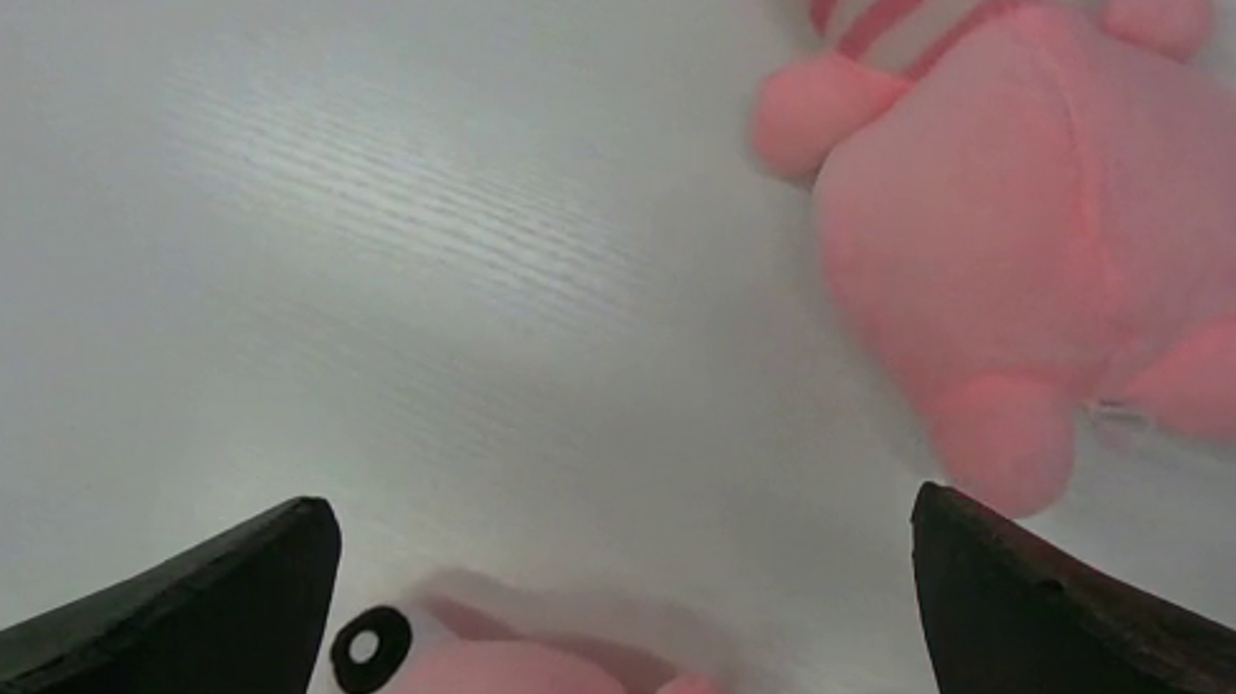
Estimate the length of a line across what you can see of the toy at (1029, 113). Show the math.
Real size ≈ 10.8 cm
Edge pixels: (813, 191), (1195, 54)
Size in the image = √((1195 - 813)² + (191 - 54)²) = 406 px
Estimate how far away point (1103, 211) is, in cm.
21.9
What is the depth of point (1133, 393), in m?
0.229
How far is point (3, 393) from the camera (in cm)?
36.3
